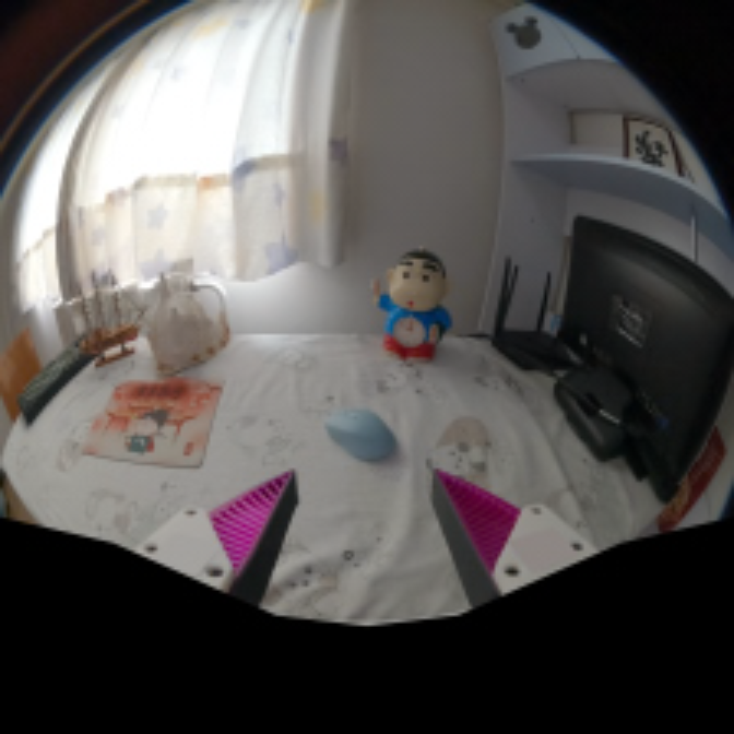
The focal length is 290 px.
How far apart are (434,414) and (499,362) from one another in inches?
10.46

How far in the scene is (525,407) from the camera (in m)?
0.47

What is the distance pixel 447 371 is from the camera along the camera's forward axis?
1.819 ft

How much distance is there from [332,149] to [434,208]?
0.33 metres

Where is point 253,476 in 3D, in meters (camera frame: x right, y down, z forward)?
(-0.141, 0.138, 0.319)

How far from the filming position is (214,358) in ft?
1.77

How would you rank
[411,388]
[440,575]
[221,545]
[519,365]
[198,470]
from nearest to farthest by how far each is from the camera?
[221,545], [440,575], [198,470], [411,388], [519,365]

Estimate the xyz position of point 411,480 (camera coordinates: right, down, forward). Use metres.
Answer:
(0.055, 0.143, 0.338)

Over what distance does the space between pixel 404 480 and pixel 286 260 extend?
63.4 cm

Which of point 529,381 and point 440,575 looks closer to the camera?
point 440,575

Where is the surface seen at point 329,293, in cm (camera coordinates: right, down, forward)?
(-11.4, -21.7, 83.6)

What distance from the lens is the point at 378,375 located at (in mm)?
532

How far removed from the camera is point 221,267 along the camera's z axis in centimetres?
68.1

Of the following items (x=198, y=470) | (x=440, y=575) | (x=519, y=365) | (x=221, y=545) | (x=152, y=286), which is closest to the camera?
(x=221, y=545)

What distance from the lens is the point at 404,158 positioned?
639 millimetres

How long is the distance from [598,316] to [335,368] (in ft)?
1.80

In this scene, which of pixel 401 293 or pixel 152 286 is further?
pixel 152 286

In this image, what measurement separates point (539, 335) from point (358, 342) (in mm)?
483

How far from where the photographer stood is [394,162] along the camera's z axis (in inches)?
25.34

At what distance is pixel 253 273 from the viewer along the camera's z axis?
0.65m

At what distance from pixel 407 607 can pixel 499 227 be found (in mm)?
898

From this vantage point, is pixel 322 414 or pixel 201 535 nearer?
pixel 201 535

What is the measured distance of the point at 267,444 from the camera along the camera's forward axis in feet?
1.21
